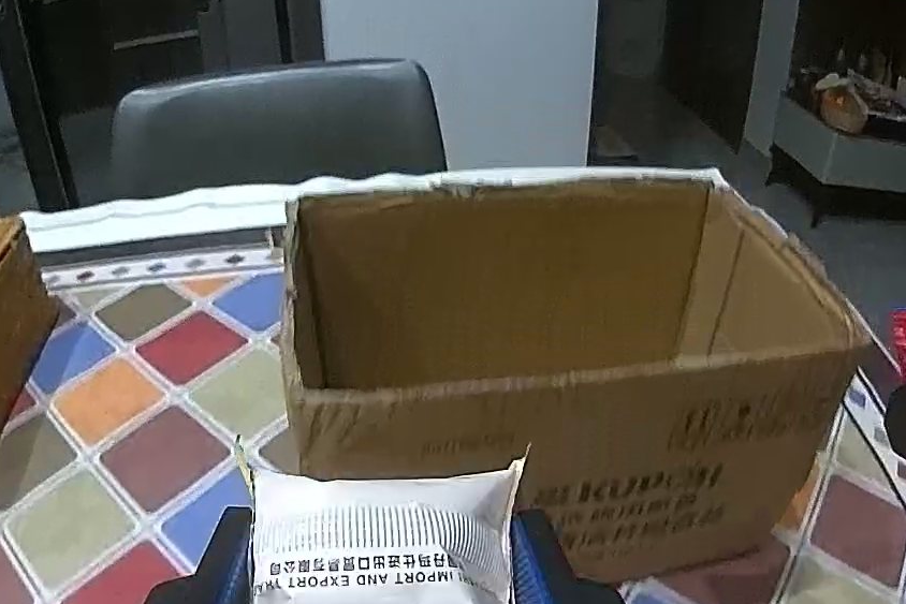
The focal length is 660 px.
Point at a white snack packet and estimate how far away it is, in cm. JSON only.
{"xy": [364, 570], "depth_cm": 9.5}
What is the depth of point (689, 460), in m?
0.239
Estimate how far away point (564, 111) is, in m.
1.384
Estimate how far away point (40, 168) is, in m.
1.489
